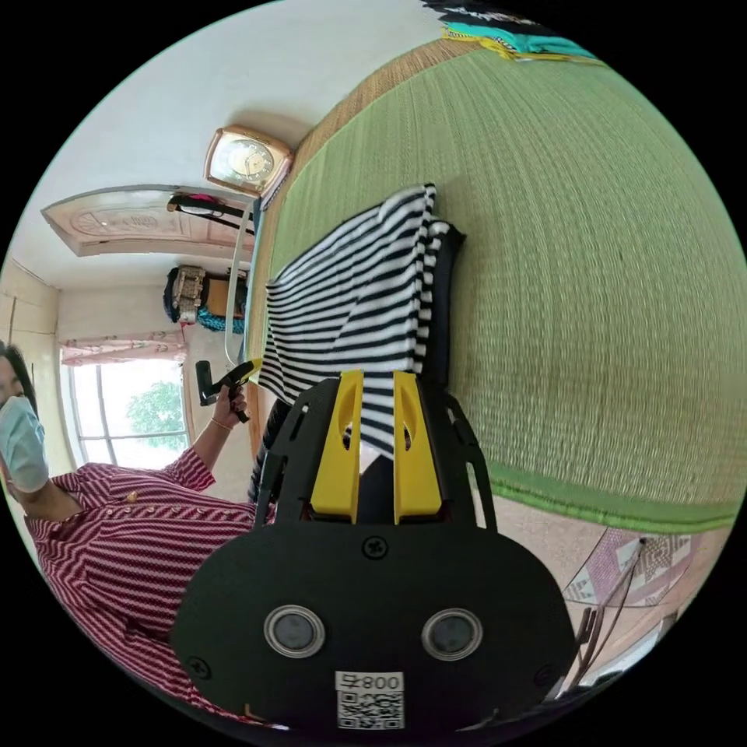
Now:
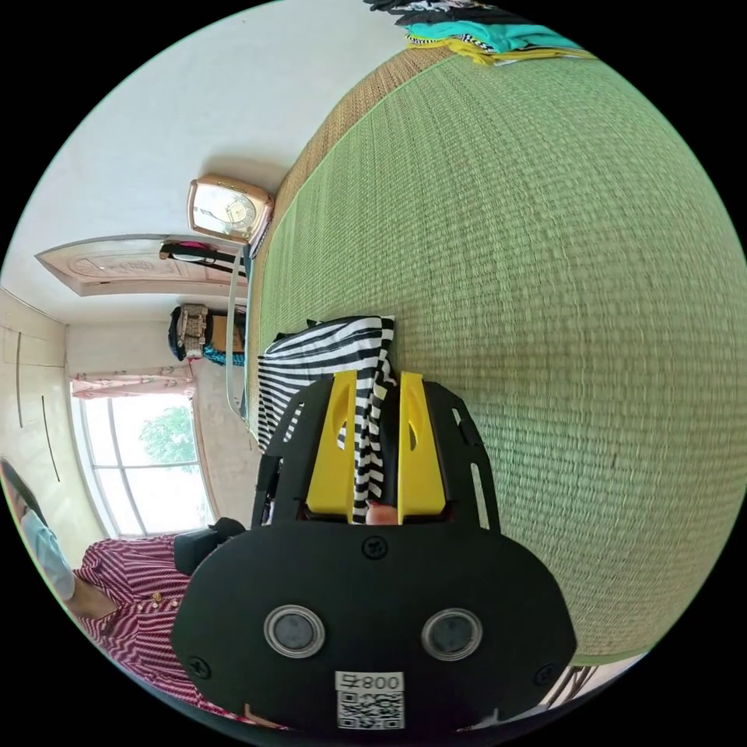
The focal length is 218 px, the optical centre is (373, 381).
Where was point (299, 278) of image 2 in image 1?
[329, 202]
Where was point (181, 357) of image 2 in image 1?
[175, 319]
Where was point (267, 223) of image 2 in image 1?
[283, 177]
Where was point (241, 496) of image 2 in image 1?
[229, 467]
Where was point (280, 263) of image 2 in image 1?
[303, 200]
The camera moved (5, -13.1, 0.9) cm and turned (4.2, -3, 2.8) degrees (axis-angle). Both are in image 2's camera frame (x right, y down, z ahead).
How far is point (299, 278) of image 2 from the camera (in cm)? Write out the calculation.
Same point in image 1: (329, 202)
Lens distortion: too large to triangulate
Depth ≈ 35.7 cm
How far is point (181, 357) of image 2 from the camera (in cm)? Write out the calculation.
Same point in image 1: (175, 319)
Lens distortion: too large to triangulate
Depth ≈ 147.5 cm
